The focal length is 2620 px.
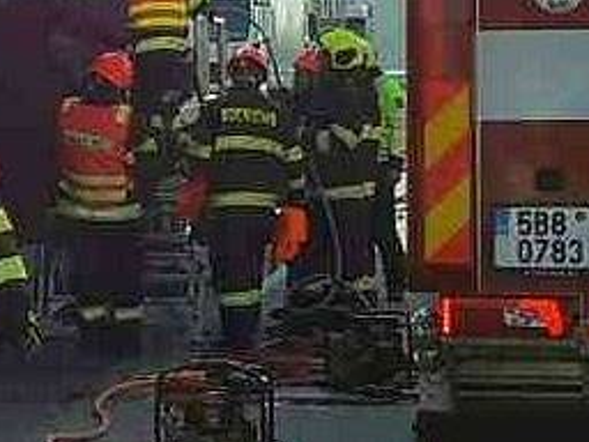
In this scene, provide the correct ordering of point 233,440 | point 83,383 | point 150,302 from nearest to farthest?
point 233,440 → point 83,383 → point 150,302

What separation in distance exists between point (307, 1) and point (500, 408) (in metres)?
35.0

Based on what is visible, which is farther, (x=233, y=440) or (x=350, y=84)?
(x=350, y=84)

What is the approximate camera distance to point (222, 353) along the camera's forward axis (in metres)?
14.4

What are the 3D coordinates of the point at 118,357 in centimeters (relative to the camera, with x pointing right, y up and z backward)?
(-98, -77, -1466)

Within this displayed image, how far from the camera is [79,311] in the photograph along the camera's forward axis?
14.7 meters

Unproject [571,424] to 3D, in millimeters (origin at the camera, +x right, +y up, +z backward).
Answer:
(830, -610, -7955)

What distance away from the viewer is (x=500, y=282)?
782cm

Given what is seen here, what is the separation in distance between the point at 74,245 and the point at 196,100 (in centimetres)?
112

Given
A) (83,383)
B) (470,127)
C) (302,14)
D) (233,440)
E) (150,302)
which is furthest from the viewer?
(302,14)

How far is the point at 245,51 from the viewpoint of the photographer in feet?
48.7

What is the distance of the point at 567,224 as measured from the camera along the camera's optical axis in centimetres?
781

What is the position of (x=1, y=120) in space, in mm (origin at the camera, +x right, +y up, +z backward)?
(-1752, 598, -15616)

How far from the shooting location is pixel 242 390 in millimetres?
10312

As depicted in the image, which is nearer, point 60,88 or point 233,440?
point 233,440

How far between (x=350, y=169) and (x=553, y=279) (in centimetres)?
773

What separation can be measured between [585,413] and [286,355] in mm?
6297

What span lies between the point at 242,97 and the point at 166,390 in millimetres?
3863

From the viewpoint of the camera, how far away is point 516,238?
7.83m

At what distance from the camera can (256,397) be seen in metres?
10.3

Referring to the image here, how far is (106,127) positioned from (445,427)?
6.53 meters

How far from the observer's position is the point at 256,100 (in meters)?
14.0
